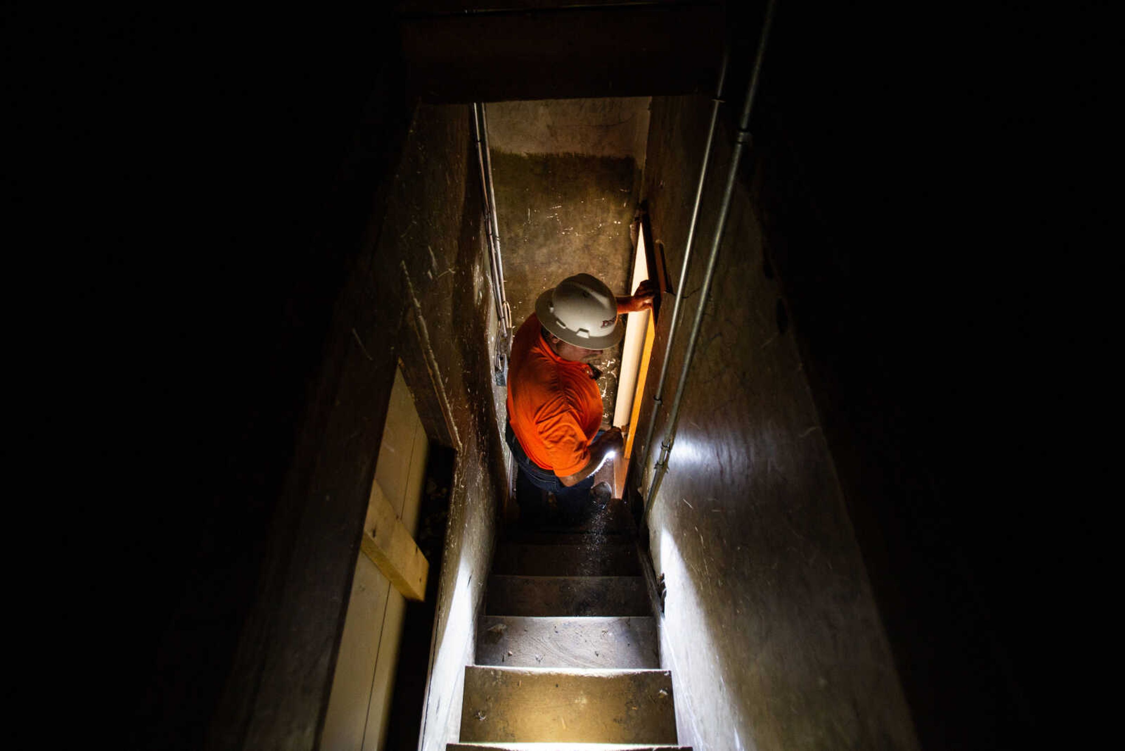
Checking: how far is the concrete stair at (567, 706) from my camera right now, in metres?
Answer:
About 1.598 m from the camera.
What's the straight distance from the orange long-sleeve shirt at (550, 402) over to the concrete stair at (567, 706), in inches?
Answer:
They're about 37.7 in apart.
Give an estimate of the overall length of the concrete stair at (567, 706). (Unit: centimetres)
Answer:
63.4 cm.
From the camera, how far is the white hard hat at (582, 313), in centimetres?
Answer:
186.6 cm.
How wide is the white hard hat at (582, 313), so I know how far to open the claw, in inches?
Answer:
Just about 10.0 in.
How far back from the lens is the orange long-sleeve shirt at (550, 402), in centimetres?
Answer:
Close to 191.4 cm.
